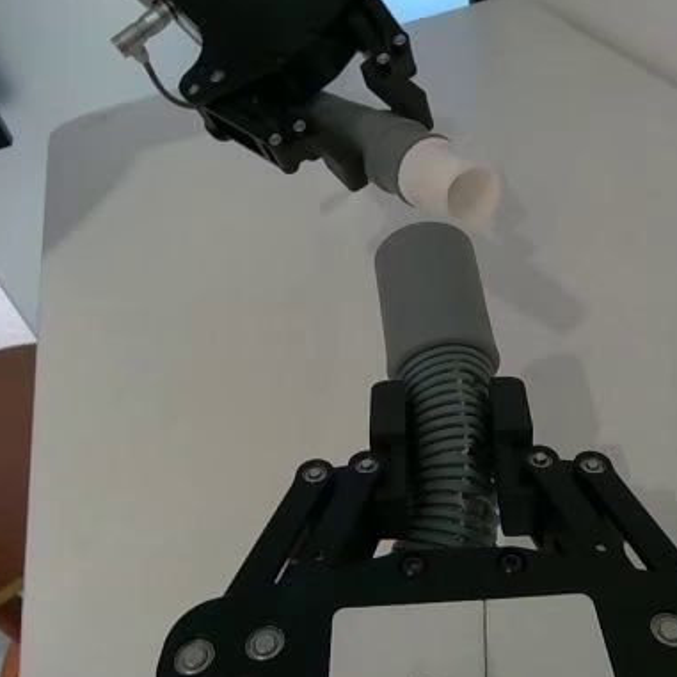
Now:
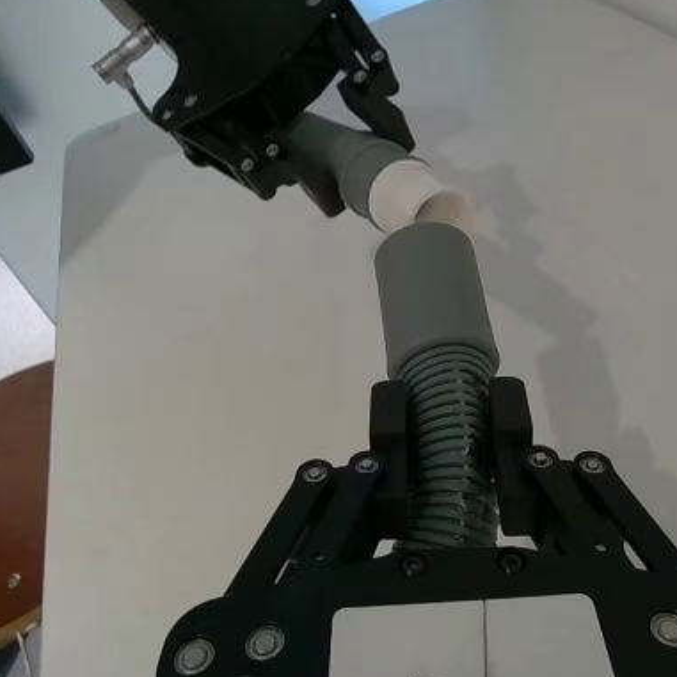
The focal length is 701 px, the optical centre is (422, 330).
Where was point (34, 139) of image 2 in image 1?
[14, 122]
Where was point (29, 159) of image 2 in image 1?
[8, 141]
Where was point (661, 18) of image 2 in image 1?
[649, 56]
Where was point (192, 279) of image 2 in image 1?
[179, 274]
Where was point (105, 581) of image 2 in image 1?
[83, 570]
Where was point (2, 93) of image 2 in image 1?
out of view
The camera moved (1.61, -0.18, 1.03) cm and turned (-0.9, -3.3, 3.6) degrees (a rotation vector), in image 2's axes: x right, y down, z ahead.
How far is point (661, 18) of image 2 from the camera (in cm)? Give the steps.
Match in image 1: (649, 56)
Lens distortion: small
Corrected for the turn = (649, 56) rotated by (0.9, 3.3, -3.6) degrees = (677, 22)
Parallax in x = 677 - 661 = 16 px
Pixels from centre = 677 - 422 = 255 px
Depth = (focal length · move right - pixels from centre · move ahead) / parallax = (701 · 1.61 - 255 · 1.03) / 16 = (1128.61 - 262.65) / 16 = 865.96 / 16 = 54.1 cm
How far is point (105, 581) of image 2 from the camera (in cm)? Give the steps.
Match in image 1: (83, 570)
Lens distortion: small
Corrected for the turn = (83, 570) rotated by (0.9, 3.3, -3.6) degrees = (148, 571)
Parallax in x = 148 - 105 = 43 px
Pixels from centre = 148 - 422 = -274 px
Depth = (focal length · move right - pixels from centre · move ahead) / parallax = (701 · 1.61 - (-274) · 1.03) / 43 = (1128.61 - (-282.22)) / 43 = 1410.83 / 43 = 32.8 cm
